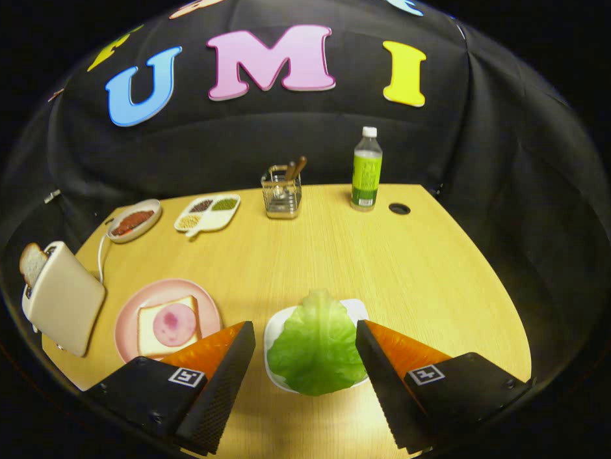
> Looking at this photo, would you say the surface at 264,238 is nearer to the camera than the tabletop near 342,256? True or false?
False
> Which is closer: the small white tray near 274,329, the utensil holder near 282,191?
The small white tray
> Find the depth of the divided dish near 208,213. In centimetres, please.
51.4 centimetres
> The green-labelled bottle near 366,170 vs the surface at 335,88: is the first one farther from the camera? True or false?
False
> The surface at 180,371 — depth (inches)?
2.3 inches
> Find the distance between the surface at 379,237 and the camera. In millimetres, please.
409 millimetres
